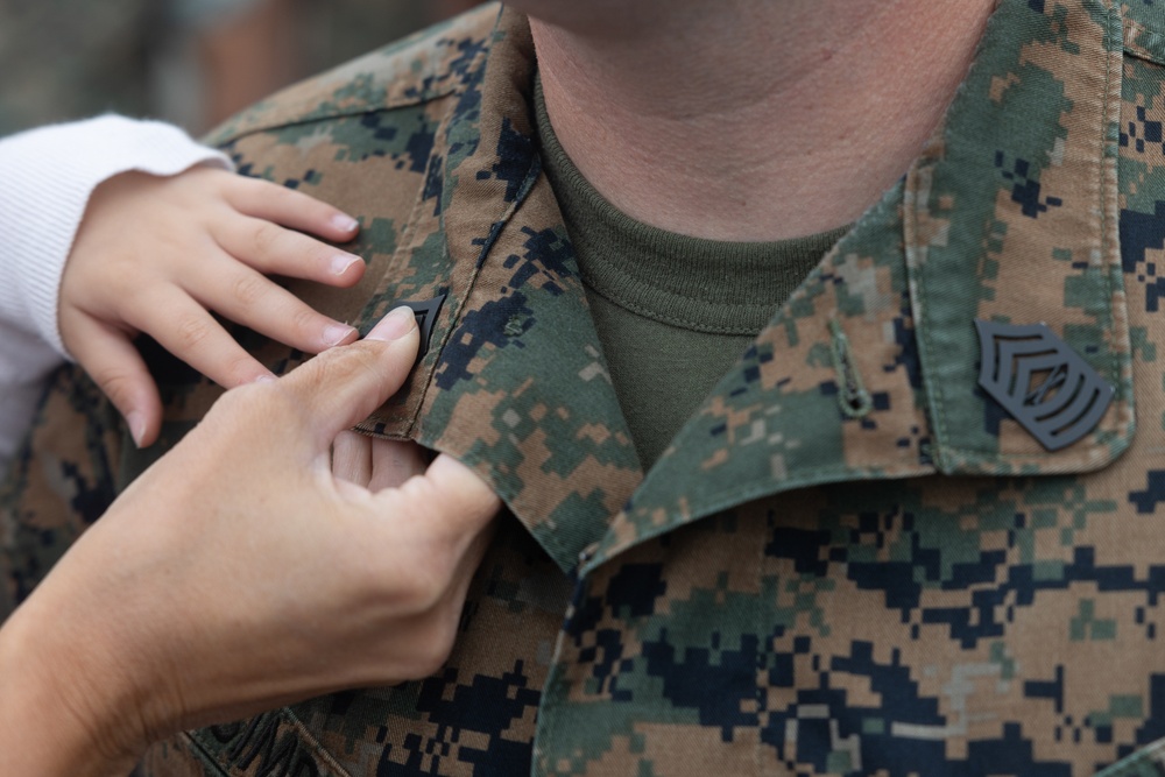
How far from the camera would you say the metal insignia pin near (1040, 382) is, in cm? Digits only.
42.1

